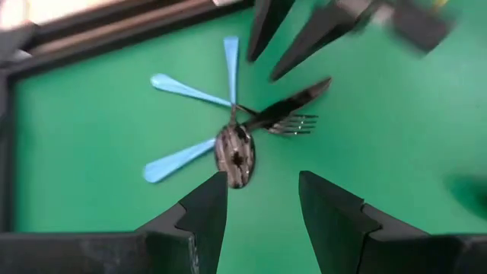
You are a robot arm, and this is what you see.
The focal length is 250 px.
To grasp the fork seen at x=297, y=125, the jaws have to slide right.
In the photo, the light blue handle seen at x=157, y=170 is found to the left of the gripper.
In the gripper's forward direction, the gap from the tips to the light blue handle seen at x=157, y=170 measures 13.4 centimeters.
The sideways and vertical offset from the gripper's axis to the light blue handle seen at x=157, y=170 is 10.2 centimeters to the left and 6.2 centimeters down.
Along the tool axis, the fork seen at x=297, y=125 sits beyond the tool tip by 16.1 centimeters.
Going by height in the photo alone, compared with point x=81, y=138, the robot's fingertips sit lower.
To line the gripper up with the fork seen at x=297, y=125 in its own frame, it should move 4.5 centimeters to the right and 2.1 centimeters down.
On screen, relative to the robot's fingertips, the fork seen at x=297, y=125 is higher.
